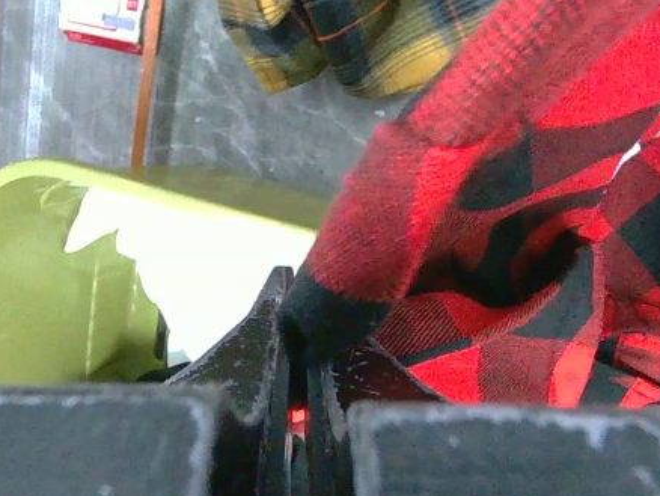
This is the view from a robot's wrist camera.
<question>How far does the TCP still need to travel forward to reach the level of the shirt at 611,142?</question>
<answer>Still 3.3 centimetres.</answer>
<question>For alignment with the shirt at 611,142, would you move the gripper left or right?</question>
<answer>Going by the photo, right.</answer>
